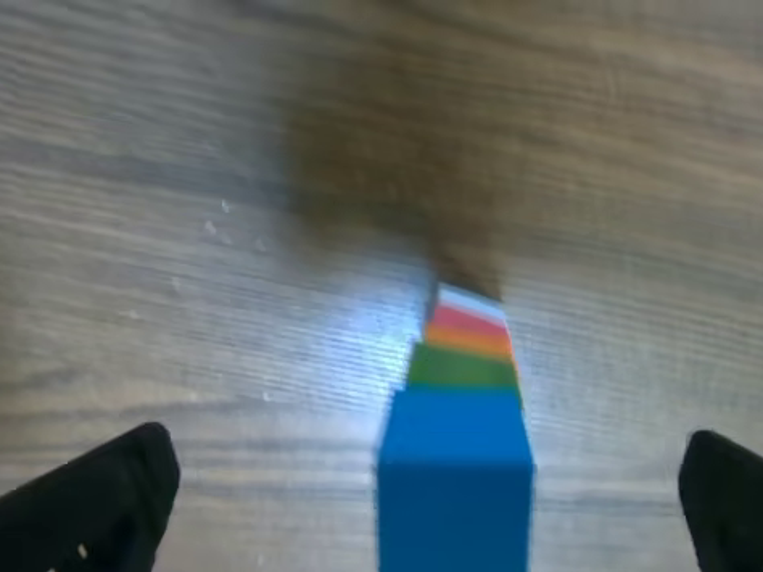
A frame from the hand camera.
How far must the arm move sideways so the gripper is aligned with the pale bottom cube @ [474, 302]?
Right by 11 mm.
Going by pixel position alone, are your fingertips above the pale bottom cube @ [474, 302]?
No.
